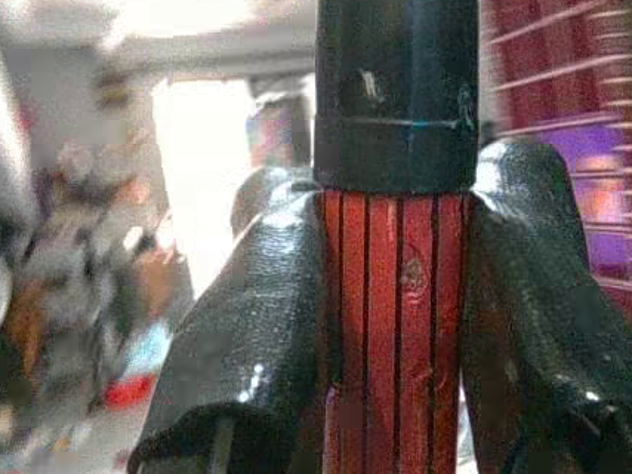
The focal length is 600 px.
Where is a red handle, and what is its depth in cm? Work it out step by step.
Position in the image: (395, 248)
Edge pixels: (341, 357), (458, 357)
Span in pixels = 458 - 341 = 117 px
True span: about 1.6 cm
Distance = focal length * true span / span in pixels = 600 * 1.6 / 117 = 8.2 cm
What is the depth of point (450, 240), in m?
0.078
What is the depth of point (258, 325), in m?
0.061
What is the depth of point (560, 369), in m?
0.057
